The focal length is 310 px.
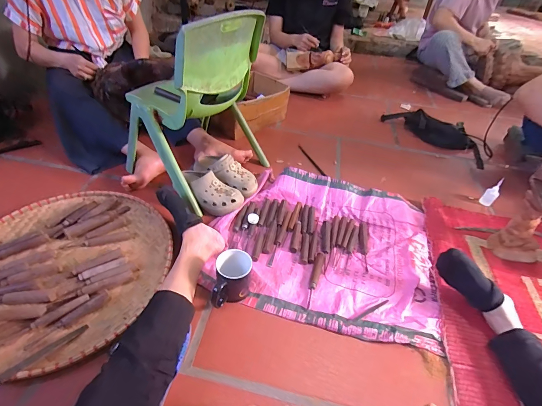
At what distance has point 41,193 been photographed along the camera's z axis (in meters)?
1.031

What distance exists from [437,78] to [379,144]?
0.994m

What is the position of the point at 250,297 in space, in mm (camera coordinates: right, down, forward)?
(-48, 220, 725)

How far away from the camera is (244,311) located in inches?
26.66

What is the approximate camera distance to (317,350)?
0.645 metres

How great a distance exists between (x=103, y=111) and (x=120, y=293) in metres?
0.716

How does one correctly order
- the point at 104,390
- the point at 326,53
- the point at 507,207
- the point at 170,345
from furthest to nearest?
1. the point at 326,53
2. the point at 507,207
3. the point at 170,345
4. the point at 104,390

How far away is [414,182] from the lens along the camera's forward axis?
1.160 meters

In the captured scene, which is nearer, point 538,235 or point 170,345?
point 170,345

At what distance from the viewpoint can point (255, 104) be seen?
4.018ft

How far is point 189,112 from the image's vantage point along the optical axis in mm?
809

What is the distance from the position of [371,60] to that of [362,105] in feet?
2.996

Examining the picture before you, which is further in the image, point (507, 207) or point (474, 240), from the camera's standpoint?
point (507, 207)

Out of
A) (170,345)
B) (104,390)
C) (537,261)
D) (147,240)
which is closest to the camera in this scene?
(104,390)

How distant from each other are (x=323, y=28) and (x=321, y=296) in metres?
1.566

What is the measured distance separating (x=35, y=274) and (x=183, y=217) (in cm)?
35.3

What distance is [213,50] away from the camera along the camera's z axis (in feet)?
2.440

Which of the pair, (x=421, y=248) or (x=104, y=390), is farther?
(x=421, y=248)

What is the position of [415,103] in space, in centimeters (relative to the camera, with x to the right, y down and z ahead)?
(74.7, -51.7, 167.7)

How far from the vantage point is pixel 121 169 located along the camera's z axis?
105.6 centimetres

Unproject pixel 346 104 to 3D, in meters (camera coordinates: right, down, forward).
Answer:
(0.377, -0.497, 1.607)

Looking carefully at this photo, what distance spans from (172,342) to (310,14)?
1693 mm

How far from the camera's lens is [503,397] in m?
0.631
